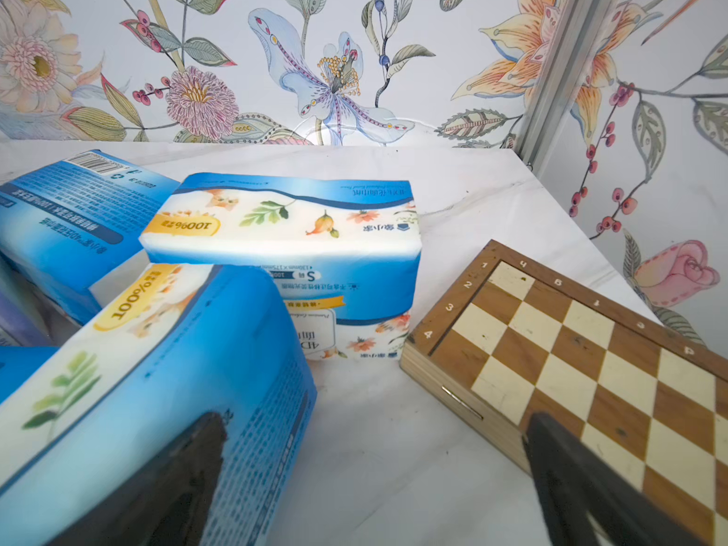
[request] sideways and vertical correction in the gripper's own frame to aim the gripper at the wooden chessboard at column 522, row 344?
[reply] Right 8.8 cm / down 4.1 cm
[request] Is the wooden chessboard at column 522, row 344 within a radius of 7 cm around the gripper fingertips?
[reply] No
